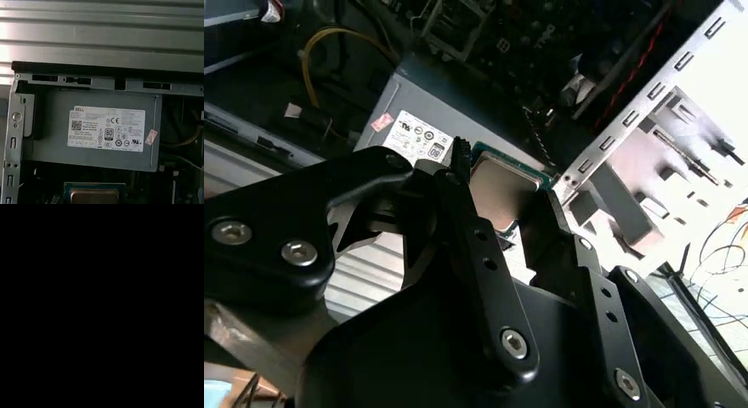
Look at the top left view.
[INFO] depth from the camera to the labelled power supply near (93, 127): 26 cm
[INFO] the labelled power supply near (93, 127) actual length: 13 cm
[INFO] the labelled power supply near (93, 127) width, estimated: 8 cm
